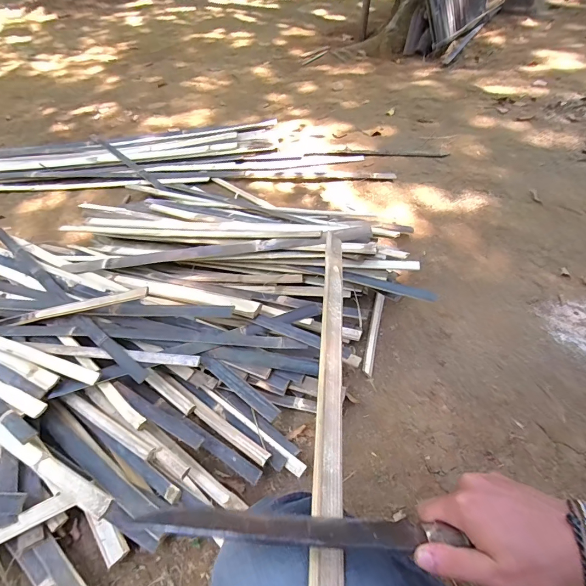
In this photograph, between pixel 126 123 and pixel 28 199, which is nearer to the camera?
pixel 28 199

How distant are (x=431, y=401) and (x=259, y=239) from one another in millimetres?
568

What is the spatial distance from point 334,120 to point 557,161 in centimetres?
105.3

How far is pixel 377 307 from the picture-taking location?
3.264ft

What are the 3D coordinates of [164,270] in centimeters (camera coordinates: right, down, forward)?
(-37.6, -6.5, 105.4)

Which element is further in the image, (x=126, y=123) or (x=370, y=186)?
(x=126, y=123)

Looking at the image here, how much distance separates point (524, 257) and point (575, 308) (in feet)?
0.683

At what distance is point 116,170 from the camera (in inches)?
64.67

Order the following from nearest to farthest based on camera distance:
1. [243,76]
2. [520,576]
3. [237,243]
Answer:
[520,576] → [237,243] → [243,76]

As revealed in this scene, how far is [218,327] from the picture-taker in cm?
85.1

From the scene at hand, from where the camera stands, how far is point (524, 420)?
2.596 ft

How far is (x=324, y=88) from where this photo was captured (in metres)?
2.276

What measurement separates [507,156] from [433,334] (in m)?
1.044

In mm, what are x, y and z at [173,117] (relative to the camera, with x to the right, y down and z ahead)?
(-719, -1055, 2152)

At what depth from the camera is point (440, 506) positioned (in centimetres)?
30.2

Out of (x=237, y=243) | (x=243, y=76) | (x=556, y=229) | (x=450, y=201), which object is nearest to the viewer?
(x=237, y=243)

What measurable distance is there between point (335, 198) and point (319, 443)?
1175mm

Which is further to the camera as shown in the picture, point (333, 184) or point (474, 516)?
point (333, 184)

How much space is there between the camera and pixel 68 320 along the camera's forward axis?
89.6 centimetres

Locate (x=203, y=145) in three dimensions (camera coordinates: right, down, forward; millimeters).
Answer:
(-428, -708, 1723)

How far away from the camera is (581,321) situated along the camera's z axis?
95.7 cm

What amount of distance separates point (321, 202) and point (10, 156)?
1.661 meters

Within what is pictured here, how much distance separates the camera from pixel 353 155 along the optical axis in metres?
1.614
